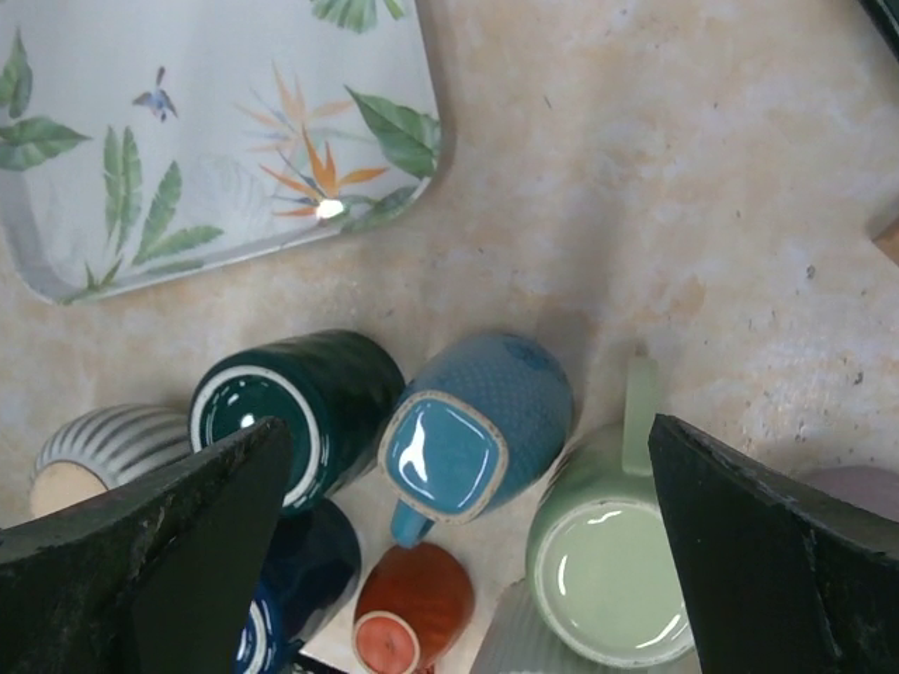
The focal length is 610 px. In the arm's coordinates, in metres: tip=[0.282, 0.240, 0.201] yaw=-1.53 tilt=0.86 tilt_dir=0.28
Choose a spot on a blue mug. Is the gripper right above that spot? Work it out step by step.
Blue mug: at (472, 435)
Spot straight below the gripper: (560, 366)
Gap right in the image ≈ -0.022 m
Gap up in the image ≈ -0.020 m
Image right, in the arm's axes = (cos(yaw), sin(yaw)) = (cos(-1.53), sin(-1.53)) = (0.041, -0.999)
Image up, in the arm's axes = (-sin(yaw), cos(yaw)) = (0.999, 0.041)
Move = gap right * image right + gap up * image up = -0.022 * (0.041, -0.999) + (-0.020) * (0.999, 0.041) = (-0.021, 0.021) m
New position = tip + move = (0.282, 0.240) + (-0.021, 0.021) = (0.261, 0.261) m
Length of the move = sqrt((-0.021)^2 + 0.021^2) = 0.030 m
Lined up (within 0.02 m)? 0.030 >= 0.02, so no
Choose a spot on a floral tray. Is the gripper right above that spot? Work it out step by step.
Floral tray: at (170, 127)
Spot straight below the gripper: (560, 366)
Gap right in the image ≈ -0.239 m
Gap up in the image ≈ 0.140 m
Image right, in the arm's axes = (cos(yaw), sin(yaw)) = (cos(-1.53), sin(-1.53)) = (0.041, -0.999)
Image up, in the arm's axes = (-sin(yaw), cos(yaw)) = (0.999, 0.041)
Move = gap right * image right + gap up * image up = -0.239 * (0.041, -0.999) + 0.140 * (0.999, 0.041) = (0.130, 0.245) m
New position = tip + move = (0.282, 0.240) + (0.130, 0.245) = (0.412, 0.485) m
Length of the move = sqrt(0.130^2 + 0.245^2) = 0.277 m
Lined up (within 0.02 m)? 0.277 >= 0.02, so no
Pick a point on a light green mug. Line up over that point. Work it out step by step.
Light green mug: at (614, 567)
Spot straight below the gripper: (560, 366)
Gap right in the image ≈ 0.032 m
Gap up in the image ≈ -0.074 m
Image right, in the arm's axes = (cos(yaw), sin(yaw)) = (cos(-1.53), sin(-1.53)) = (0.041, -0.999)
Image up, in the arm's axes = (-sin(yaw), cos(yaw)) = (0.999, 0.041)
Move = gap right * image right + gap up * image up = 0.032 * (0.041, -0.999) + (-0.074) * (0.999, 0.041) = (-0.073, -0.035) m
New position = tip + move = (0.282, 0.240) + (-0.073, -0.035) = (0.209, 0.205) m
Length of the move = sqrt((-0.073)^2 + (-0.035)^2) = 0.081 m
Lined up before moving (within 0.02 m)? 0.081 >= 0.02, so no
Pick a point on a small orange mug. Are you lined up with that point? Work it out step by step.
Small orange mug: at (412, 607)
Spot straight below the gripper: (560, 366)
Gap right in the image ≈ -0.073 m
Gap up in the image ≈ -0.126 m
Image right, in the arm's axes = (cos(yaw), sin(yaw)) = (cos(-1.53), sin(-1.53)) = (0.041, -0.999)
Image up, in the arm's axes = (-sin(yaw), cos(yaw)) = (0.999, 0.041)
Move = gap right * image right + gap up * image up = -0.073 * (0.041, -0.999) + (-0.126) * (0.999, 0.041) = (-0.129, 0.068) m
New position = tip + move = (0.282, 0.240) + (-0.129, 0.068) = (0.153, 0.308) m
Length of the move = sqrt((-0.129)^2 + 0.068^2) = 0.146 m
Lined up (within 0.02 m)? 0.146 >= 0.02, so no
